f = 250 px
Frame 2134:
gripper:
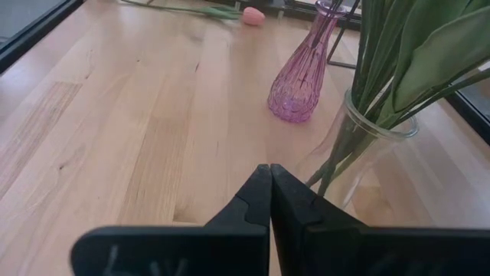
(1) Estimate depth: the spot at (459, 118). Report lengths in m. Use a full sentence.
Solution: The distance between the lens and the spot at (459, 118) is 0.44m.
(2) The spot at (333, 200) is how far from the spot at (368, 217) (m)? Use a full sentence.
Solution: From the spot at (368, 217) to the spot at (333, 200) it is 0.09m.
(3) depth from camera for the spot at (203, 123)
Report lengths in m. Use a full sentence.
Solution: In camera coordinates, the spot at (203, 123) has a depth of 0.31m.
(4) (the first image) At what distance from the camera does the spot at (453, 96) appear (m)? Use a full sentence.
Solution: From where the picture was taken, the spot at (453, 96) is about 0.47m away.
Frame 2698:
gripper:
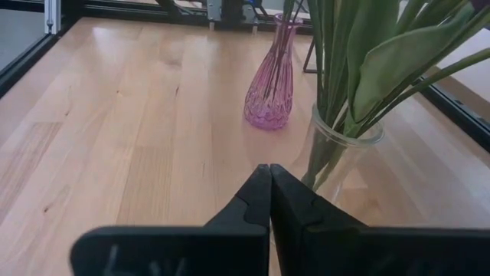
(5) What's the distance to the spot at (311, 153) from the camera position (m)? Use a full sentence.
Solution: As far as I can tell, the spot at (311, 153) is 0.18m from the camera.
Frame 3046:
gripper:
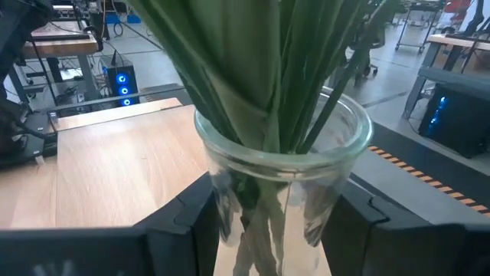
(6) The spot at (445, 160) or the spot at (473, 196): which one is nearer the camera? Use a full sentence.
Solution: Of the spot at (445, 160) and the spot at (473, 196), the one in front from the camera's view is the spot at (473, 196).
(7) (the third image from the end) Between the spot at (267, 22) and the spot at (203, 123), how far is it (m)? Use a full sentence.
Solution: The segment joining the spot at (203, 123) and the spot at (267, 22) has a length of 0.35m.
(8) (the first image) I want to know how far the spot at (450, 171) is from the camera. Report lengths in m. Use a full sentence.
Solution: As far as I can tell, the spot at (450, 171) is 0.34m from the camera.
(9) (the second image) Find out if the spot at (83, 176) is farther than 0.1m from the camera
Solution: yes
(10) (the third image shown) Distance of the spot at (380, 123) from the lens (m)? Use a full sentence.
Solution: The spot at (380, 123) has a depth from the camera of 2.48m.
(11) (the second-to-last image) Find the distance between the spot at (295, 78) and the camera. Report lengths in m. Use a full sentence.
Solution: Measured from the camera, the spot at (295, 78) is 0.47m away.
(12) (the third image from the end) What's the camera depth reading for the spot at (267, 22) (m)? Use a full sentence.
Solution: The spot at (267, 22) appears at a camera distance of 0.55m.
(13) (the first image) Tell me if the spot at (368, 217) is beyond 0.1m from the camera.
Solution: yes
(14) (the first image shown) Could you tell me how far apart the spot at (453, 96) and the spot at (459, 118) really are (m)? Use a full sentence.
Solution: The real-world distance between the spot at (453, 96) and the spot at (459, 118) is approximately 0.06m.
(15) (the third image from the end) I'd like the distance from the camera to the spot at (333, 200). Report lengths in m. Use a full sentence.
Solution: The camera is separated from the spot at (333, 200) by 0.21m.
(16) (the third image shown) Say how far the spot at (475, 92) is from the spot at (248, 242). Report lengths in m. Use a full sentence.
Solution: distance from the spot at (475, 92) to the spot at (248, 242) is roughly 2.72m
